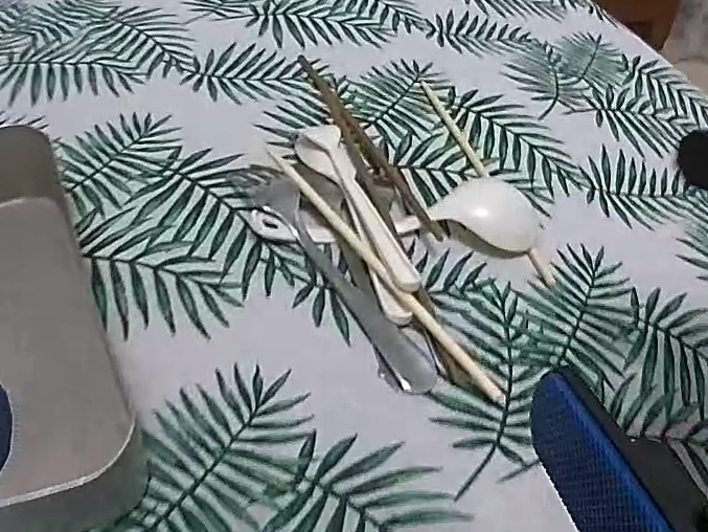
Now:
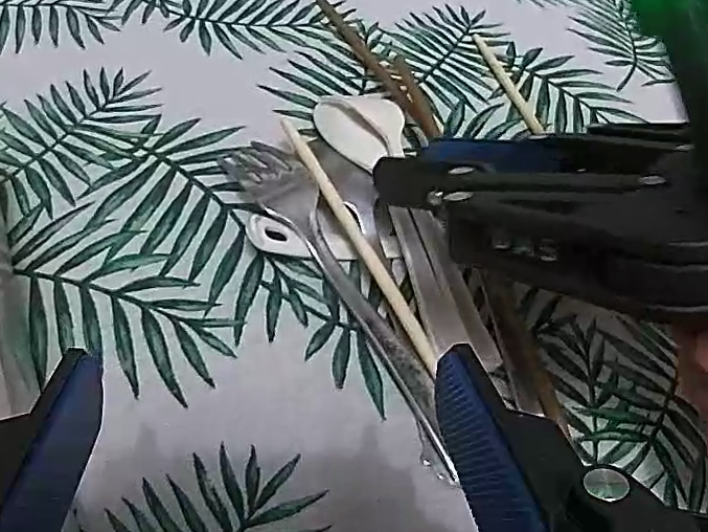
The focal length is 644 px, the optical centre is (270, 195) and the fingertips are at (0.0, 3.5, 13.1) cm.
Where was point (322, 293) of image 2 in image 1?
[304, 265]
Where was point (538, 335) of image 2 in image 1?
[464, 292]
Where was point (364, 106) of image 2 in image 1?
[331, 136]
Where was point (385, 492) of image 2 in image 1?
[352, 395]
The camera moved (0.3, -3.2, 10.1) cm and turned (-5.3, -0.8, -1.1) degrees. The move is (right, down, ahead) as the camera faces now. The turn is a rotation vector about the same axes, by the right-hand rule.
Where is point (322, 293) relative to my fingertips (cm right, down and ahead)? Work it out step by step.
In image 1: (304, 265)
Lens distortion: small
Without the rotation = (304, 265) rotated by (5.3, 0.8, 1.1) degrees = (312, 206)
Parallax in y = 206 - 293 = -87 px
Pixels from centre = 206 - 195 = 11 px
Depth = (focal length · move down - pixels from centre · move ahead) / parallax = (644 · (-3.2) - 11 · 10.1) / (-87) = (-2060.8 - 111.1) / (-87) = -2171.9 / (-87) = 25.0 cm
Right of the camera = (x - centre x) · depth / focal length = (322 - 270) · 25.0 / 644 = 2.0 cm
Down from the camera = (y - centre y) · depth / focal length = (293 - 195) · 25.0 / 644 = 3.8 cm
Offset = (right, down, depth) - fingertips = (2.0, 3.8, 25.0) - (0.0, 3.5, 13.1) = (2.0, 0.3, 11.9) cm
Between the fingers? no
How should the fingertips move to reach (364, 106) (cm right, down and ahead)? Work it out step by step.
In image 1: (331, 136)
Lens distortion: small
Without the rotation = (331, 136) rotated by (5.3, 0.8, 1.1) degrees = (343, 76)
Parallax in y = 76 - 106 = -30 px
Pixels from centre = 76 - 195 = -119 px
Depth = (focal length · move down - pixels from centre · move ahead) / parallax = (644 · (-3.2) - (-119) · 10.1) / (-30) = (-2060.8 - (-1201.9)) / (-30) = -858.9 / (-30) = 28.6 cm
Right of the camera = (x - centre x) · depth / focal length = (364 - 270) · 28.6 / 644 = 4.2 cm
Down from the camera = (y - centre y) · depth / focal length = (106 - 195) · 28.6 / 644 = -4.0 cm
Offset = (right, down, depth) - fingertips = (4.2, -4.0, 28.6) - (0.0, 3.5, 13.1) = (4.2, -7.5, 15.5) cm
Between the fingers? no
